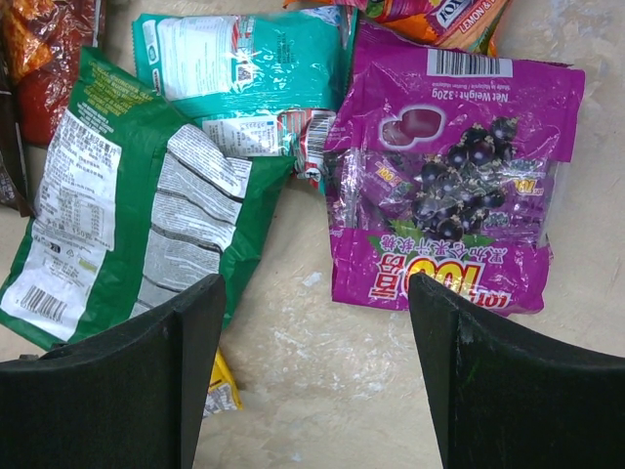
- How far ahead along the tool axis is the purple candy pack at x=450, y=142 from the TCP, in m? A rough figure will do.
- 0.11 metres.
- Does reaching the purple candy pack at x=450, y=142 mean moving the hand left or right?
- Right.
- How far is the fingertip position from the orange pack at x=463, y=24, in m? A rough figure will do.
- 0.20 metres.
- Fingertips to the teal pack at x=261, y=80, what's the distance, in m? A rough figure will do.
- 0.17 metres.
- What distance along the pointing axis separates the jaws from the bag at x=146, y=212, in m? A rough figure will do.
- 0.10 metres.
